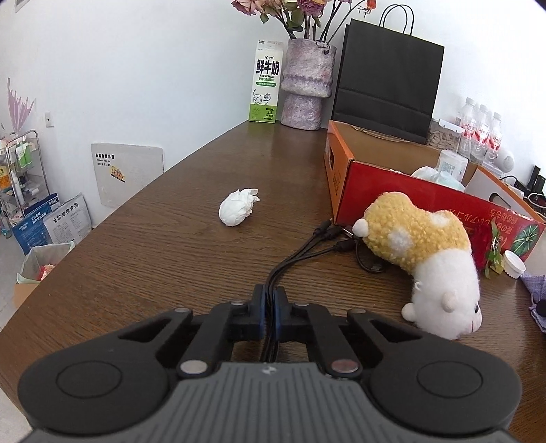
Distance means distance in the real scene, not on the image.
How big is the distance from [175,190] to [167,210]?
0.043 meters

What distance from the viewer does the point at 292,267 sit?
20.2cm

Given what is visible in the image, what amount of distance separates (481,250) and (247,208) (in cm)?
24.3

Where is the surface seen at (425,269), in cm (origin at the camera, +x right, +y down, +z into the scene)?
(11.1, 3.4, 16.1)

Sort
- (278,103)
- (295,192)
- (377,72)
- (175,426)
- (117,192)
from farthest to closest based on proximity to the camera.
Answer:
(117,192) → (278,103) → (377,72) → (295,192) → (175,426)

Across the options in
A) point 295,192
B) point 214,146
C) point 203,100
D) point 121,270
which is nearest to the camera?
point 121,270

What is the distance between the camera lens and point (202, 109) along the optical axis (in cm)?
76.1

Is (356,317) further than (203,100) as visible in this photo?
No

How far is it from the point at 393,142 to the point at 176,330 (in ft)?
1.461

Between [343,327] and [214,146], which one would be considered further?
[214,146]

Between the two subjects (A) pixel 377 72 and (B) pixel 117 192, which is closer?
(A) pixel 377 72

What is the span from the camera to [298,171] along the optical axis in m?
0.375

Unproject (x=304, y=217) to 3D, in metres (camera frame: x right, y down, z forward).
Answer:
(0.033, -0.004, 0.267)

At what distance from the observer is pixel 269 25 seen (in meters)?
0.588

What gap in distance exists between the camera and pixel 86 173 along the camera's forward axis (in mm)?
1001

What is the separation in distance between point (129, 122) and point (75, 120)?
378 millimetres

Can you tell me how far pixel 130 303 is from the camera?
0.151m

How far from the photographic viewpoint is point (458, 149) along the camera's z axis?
0.543 metres

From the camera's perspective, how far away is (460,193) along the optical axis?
0.209 meters

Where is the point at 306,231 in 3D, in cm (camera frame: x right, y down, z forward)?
(3.2, 1.0, 24.5)

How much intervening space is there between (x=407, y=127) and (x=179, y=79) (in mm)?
706

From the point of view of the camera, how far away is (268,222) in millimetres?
252

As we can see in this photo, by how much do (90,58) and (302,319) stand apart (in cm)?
121.1
